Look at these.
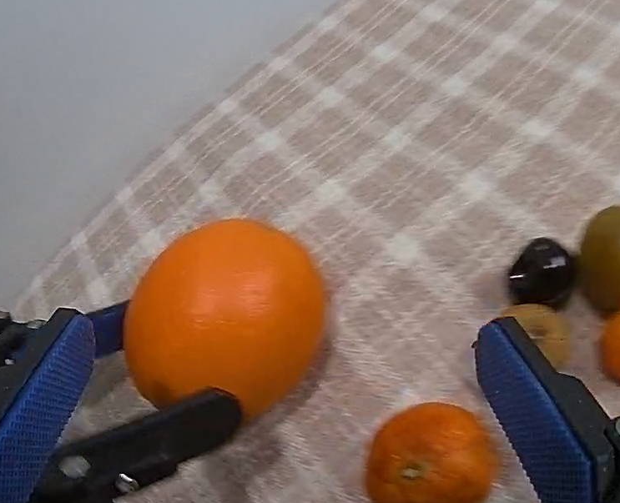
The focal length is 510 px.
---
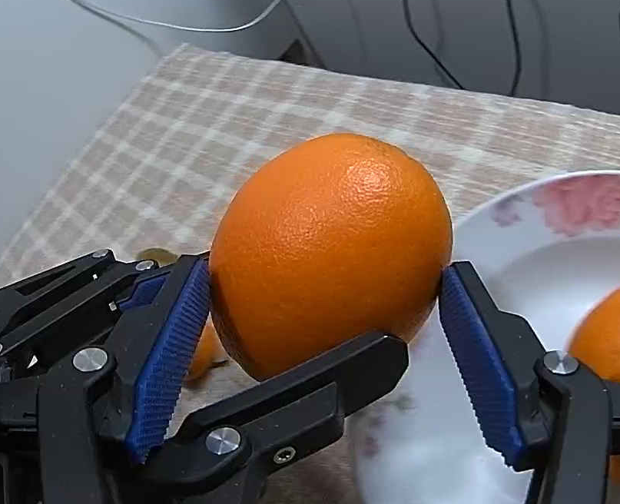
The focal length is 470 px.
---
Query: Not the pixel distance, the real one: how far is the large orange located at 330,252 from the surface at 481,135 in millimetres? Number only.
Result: 178
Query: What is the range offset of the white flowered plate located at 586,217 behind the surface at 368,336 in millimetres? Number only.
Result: 70
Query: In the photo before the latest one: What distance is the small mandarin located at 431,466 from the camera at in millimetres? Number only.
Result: 126
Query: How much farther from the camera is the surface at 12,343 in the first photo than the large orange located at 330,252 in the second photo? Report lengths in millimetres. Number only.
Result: 61
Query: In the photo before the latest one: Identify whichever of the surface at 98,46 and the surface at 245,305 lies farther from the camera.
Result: surface at 98,46
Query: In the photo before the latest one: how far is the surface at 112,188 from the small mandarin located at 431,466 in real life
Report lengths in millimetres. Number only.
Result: 245
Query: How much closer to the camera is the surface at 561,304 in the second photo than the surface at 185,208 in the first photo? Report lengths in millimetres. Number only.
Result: 74
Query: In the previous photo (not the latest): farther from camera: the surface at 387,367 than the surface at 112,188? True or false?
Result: false
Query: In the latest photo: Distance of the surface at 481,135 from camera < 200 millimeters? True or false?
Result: false
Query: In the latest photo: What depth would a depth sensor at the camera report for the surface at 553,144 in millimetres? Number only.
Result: 224
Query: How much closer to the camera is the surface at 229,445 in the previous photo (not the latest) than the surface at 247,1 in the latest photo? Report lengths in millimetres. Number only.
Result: 342
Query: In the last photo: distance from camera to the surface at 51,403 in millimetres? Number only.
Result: 69
